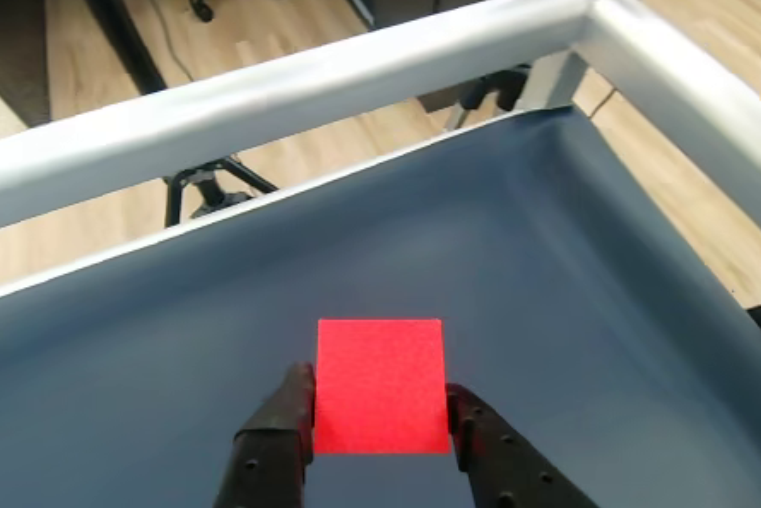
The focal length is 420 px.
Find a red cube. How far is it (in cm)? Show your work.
Position in the image: (380, 385)
Edges: (382, 320), (382, 454)
Size in the image = 454 - 320 = 134 px
Actual size: about 3.8 cm
Distance from the camera = focal length * actual size / size in the image = 420 * 3.8 / 134 = 11.9 cm
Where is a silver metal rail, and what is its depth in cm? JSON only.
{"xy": [394, 59], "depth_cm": 22.4}
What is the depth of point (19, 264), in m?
1.067
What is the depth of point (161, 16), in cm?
159.9
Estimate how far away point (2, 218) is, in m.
0.209
